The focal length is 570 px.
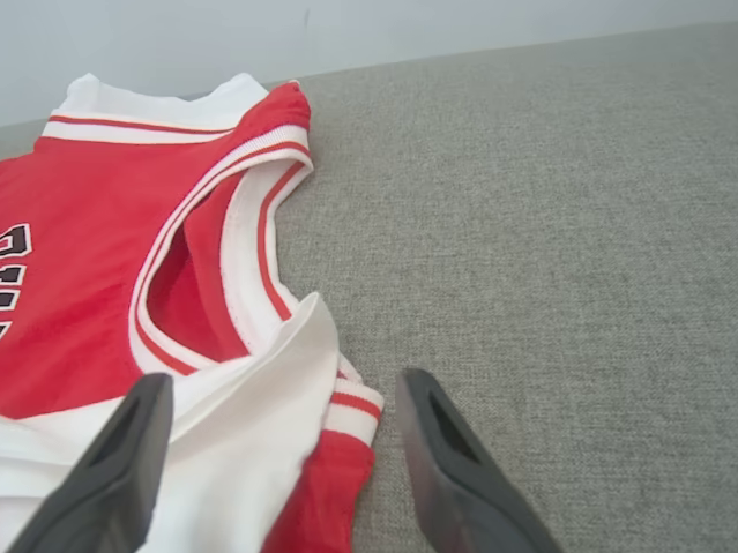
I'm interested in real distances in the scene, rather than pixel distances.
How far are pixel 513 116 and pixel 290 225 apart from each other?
12.3cm

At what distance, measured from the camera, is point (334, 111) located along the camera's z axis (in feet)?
1.014

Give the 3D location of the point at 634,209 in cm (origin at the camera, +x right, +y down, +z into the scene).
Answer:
(9.3, -2.3, 21.5)

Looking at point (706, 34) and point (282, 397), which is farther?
point (706, 34)

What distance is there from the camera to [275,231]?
0.737 feet

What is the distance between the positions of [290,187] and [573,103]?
140 mm

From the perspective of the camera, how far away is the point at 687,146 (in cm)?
24.4

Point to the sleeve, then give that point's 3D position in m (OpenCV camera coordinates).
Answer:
[246, 456], at (-0.030, 0.044, 0.133)

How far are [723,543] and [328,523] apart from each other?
0.292 ft

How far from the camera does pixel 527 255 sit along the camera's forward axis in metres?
0.201

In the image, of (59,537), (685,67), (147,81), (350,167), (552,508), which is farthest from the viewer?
(147,81)

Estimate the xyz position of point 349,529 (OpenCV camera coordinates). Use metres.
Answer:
(-0.005, 0.063, 0.137)

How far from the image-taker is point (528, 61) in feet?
1.102

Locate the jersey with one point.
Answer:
(81, 246)

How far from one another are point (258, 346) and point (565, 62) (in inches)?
9.69

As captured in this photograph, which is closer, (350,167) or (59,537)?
(59,537)

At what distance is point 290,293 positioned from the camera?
7.73 inches

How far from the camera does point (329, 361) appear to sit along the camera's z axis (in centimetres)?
15.8

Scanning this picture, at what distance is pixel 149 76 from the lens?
21.76 inches
